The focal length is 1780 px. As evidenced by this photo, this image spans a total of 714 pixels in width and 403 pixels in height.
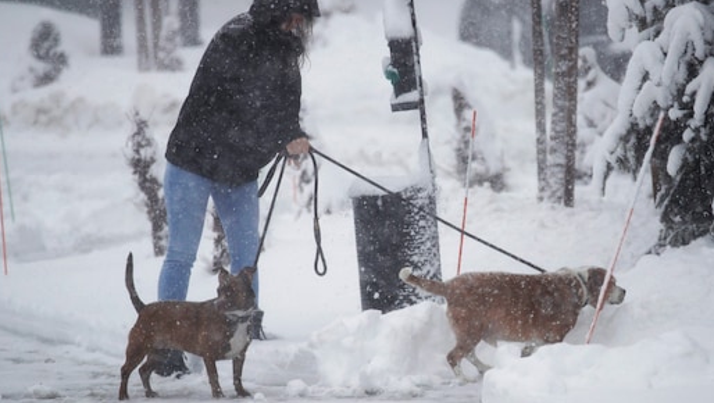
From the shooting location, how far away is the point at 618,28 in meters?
15.9

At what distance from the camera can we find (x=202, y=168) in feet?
34.4

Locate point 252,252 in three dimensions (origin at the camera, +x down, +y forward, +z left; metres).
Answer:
(0.32, 11.14, 0.66)

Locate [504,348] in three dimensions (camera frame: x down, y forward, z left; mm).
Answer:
(890, 10804, -898)

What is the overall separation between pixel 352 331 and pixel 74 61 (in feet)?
175

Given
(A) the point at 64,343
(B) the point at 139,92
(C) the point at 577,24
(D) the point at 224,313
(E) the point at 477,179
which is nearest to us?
(D) the point at 224,313

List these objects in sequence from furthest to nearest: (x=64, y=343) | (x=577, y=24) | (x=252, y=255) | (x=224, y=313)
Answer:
(x=577, y=24)
(x=64, y=343)
(x=252, y=255)
(x=224, y=313)

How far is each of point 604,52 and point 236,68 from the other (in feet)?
138

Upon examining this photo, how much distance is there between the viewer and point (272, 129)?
10659mm

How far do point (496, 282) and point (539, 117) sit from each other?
1863 cm

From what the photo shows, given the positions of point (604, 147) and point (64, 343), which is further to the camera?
point (604, 147)

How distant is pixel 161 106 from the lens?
57.4m

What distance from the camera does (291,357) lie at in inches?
416

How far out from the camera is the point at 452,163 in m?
41.6

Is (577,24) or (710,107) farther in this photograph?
(577,24)

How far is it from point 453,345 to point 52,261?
1525cm

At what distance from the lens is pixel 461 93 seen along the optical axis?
108 feet

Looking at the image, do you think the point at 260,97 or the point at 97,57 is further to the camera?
the point at 97,57

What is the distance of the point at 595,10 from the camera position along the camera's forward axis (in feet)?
175

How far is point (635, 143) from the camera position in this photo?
15.8 m

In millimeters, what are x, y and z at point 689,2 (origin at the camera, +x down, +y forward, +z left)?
(-1661, 14816, -2772)

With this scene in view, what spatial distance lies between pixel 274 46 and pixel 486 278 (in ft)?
6.32

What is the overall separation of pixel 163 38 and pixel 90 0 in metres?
3.42
